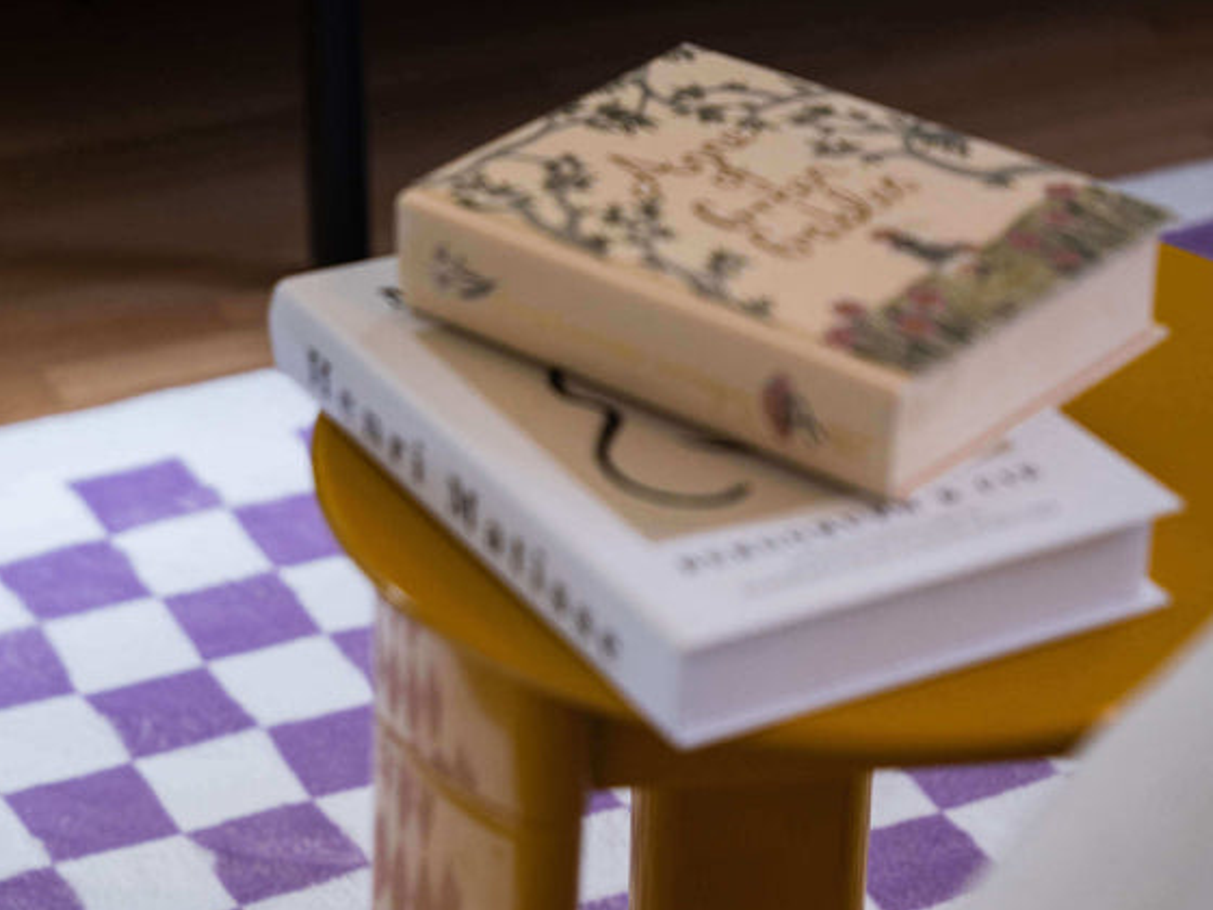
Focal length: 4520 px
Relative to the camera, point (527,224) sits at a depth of 140 cm.
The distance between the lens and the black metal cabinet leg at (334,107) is 251 cm.
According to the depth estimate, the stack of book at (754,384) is 135 cm from the camera.
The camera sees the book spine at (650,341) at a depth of 137 cm.
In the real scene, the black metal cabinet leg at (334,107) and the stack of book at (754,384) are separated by 120 cm, point to point.
